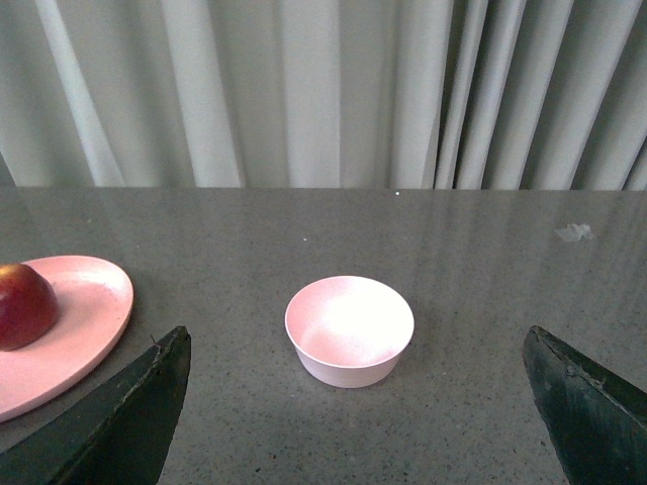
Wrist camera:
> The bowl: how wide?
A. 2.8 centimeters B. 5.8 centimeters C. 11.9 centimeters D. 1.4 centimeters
C.
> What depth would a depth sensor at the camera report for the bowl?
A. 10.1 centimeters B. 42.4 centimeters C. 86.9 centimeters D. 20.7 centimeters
B.
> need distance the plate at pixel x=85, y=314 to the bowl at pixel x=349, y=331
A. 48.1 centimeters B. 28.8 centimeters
B.
